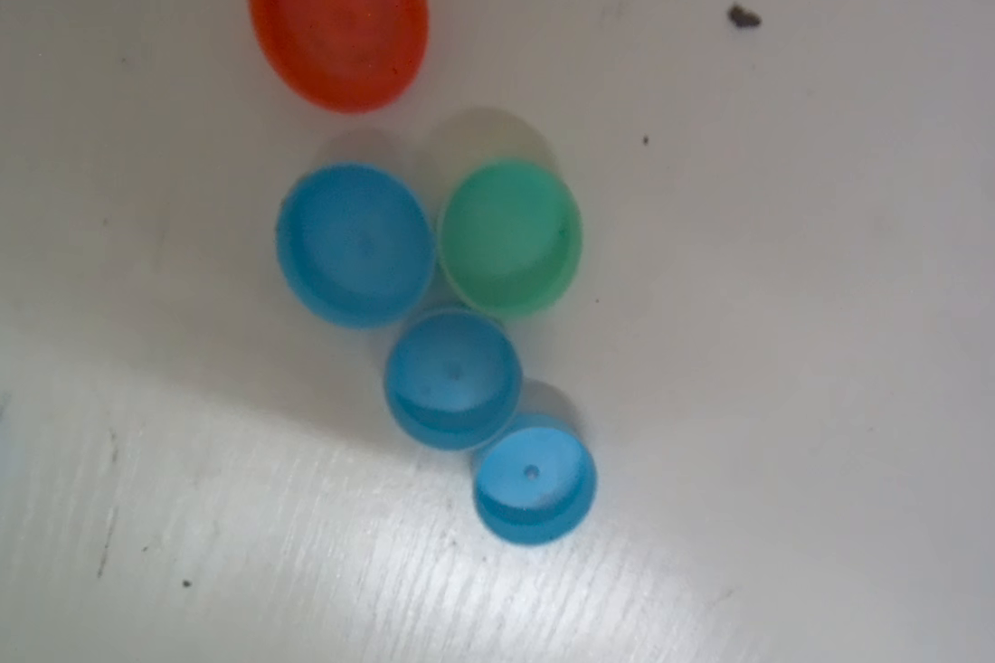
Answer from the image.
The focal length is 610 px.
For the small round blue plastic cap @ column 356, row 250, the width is 26 mm.
